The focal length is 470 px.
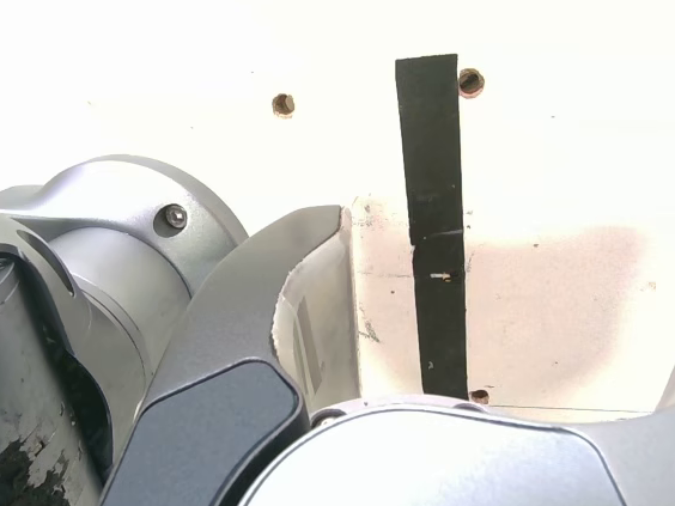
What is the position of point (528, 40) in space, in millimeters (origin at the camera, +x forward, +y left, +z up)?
(143, -59, 66)

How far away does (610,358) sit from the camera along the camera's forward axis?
0.188 m

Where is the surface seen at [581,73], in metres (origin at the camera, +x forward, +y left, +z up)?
(0.144, -0.076, 0.056)

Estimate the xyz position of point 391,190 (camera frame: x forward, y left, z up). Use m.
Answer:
(0.174, -0.020, 0.023)

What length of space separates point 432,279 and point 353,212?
4.2cm

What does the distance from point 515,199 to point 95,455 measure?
16.1 cm

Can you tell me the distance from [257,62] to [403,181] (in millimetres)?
66

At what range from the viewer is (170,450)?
0.064 m

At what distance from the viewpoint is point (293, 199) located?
0.602 feet

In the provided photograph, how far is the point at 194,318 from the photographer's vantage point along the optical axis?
0.277 ft

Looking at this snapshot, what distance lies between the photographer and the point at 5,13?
0.173 metres

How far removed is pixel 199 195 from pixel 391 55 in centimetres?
8.8

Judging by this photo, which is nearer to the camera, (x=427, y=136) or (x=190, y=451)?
(x=190, y=451)

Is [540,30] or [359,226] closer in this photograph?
[540,30]

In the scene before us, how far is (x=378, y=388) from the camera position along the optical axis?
0.720 ft

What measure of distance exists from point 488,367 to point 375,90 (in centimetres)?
12.5

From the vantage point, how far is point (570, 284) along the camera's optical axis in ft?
0.579

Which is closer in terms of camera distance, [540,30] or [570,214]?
[540,30]

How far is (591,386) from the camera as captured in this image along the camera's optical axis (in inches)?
7.71

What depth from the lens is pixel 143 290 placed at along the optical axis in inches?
6.50

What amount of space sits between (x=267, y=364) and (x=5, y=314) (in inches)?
2.70

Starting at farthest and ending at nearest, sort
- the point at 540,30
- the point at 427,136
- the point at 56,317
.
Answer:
the point at 427,136 → the point at 540,30 → the point at 56,317

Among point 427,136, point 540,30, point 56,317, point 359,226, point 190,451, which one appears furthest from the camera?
point 359,226
